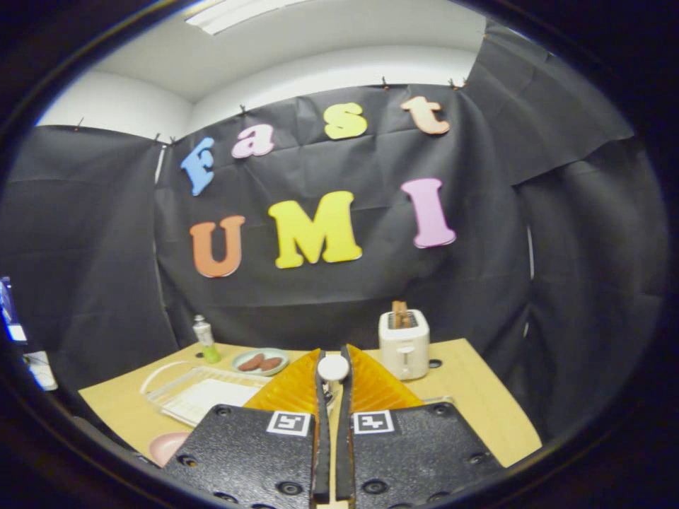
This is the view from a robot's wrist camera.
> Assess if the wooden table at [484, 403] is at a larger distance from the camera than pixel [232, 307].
No.
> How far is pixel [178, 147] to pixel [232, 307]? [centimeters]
I'd say 121.1 cm.
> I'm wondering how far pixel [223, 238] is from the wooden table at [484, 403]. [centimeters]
116.3 cm or so.
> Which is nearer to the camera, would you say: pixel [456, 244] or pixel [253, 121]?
It's pixel [456, 244].
